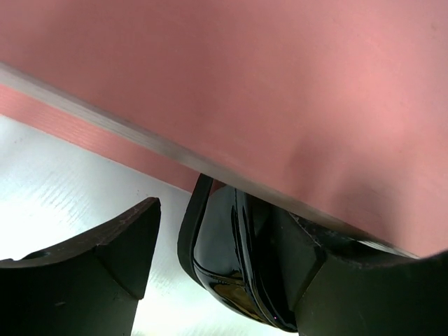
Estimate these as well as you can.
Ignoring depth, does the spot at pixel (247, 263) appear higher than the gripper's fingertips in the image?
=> No.
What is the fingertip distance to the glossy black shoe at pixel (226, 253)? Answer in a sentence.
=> The separation between the fingertips and the glossy black shoe at pixel (226, 253) measures 2.9 centimeters.
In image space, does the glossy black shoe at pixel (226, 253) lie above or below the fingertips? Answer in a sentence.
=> In the 2D image, the glossy black shoe at pixel (226, 253) is below the fingertips.
